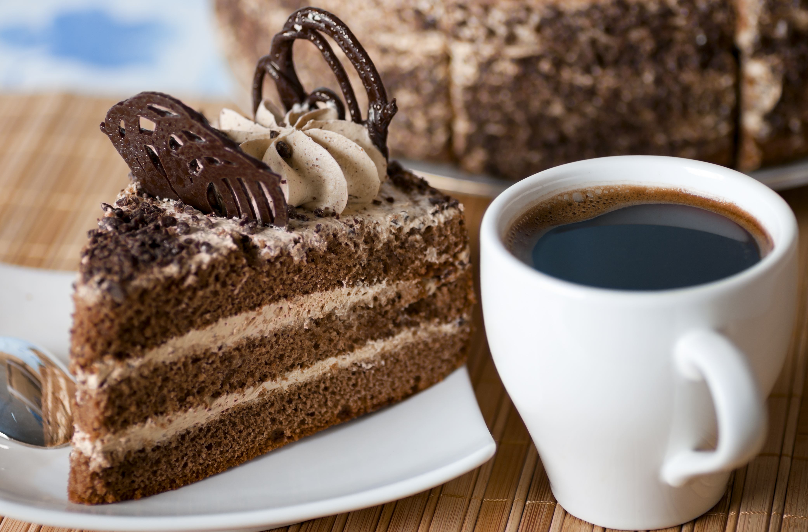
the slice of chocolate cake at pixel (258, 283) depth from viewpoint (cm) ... 29.0
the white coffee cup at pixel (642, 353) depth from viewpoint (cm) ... 25.0
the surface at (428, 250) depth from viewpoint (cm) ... 31.4
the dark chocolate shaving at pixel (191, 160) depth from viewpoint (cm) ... 29.0
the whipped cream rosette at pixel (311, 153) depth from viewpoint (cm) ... 30.2
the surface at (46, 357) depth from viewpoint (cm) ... 33.2
